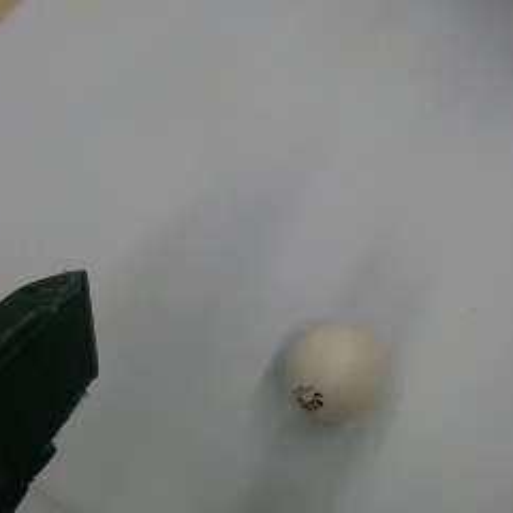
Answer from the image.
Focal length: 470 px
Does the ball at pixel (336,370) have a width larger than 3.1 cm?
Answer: Yep.
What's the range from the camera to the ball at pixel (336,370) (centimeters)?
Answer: 17.5 cm.
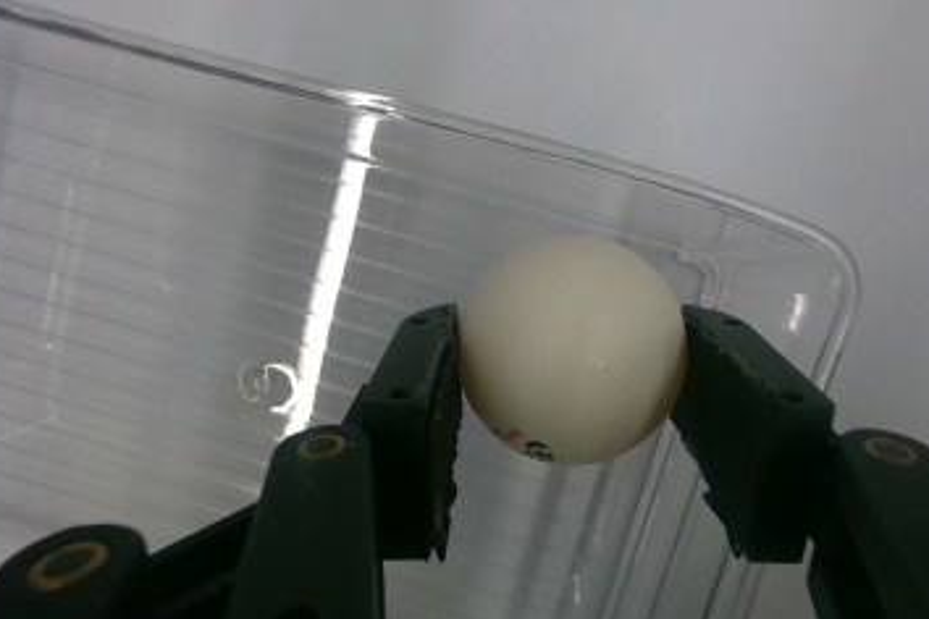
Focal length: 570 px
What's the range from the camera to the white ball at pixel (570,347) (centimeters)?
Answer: 7.6 cm.
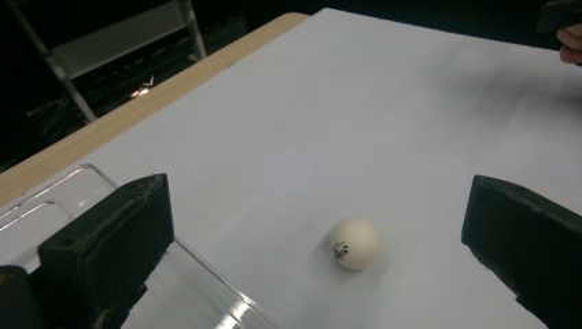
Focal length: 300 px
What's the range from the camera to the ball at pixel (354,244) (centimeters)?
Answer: 22.1 cm.
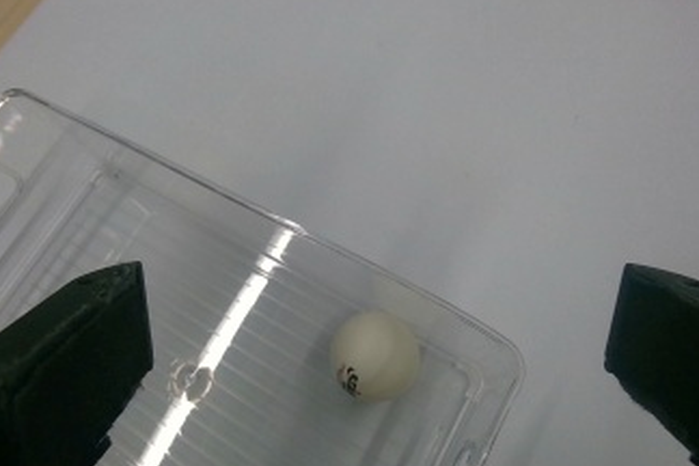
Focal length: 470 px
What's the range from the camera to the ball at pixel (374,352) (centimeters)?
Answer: 19.8 cm.
